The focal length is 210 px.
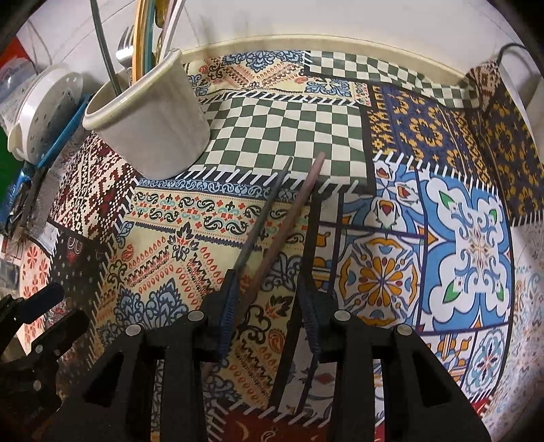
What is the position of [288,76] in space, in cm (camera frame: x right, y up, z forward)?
(2.6, 17.3, 20.0)

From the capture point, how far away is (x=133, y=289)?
0.449ft

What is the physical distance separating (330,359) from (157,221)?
15.3 centimetres

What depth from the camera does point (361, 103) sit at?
0.559 feet

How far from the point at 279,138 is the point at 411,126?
0.135 m

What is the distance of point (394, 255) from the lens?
11.7cm

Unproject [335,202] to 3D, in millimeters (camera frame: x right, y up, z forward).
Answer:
(47, 15, 136)

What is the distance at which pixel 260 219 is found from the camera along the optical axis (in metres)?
0.141

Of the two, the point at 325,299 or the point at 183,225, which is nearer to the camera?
the point at 325,299

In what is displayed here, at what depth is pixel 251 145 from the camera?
0.542 ft

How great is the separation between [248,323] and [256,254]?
44mm

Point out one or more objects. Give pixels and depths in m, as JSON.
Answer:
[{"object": "patchwork mat", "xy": [424, 238], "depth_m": 0.116}]

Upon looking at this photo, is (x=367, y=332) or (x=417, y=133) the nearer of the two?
(x=367, y=332)

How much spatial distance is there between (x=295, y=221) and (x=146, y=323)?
0.437ft

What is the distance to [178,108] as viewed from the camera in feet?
0.399

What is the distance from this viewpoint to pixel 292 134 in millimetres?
163

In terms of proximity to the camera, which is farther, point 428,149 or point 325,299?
point 428,149

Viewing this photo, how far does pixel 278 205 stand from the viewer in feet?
0.469
